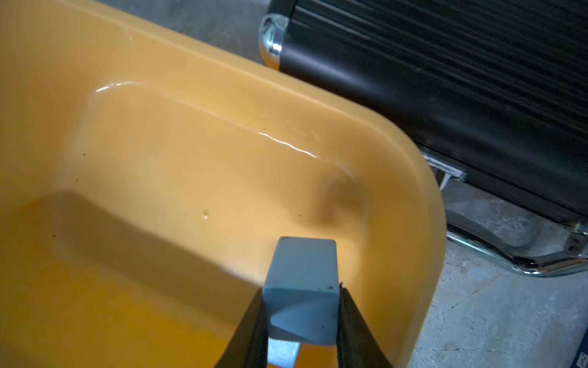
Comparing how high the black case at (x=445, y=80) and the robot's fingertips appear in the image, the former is higher.
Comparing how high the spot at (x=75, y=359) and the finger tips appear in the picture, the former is lower.
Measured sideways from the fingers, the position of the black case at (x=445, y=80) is 5.5cm to the right.
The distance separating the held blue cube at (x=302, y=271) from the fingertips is 2.0cm.
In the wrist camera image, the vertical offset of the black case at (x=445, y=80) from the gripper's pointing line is 8.5cm up.
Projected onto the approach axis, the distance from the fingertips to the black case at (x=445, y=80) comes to 2.4cm.
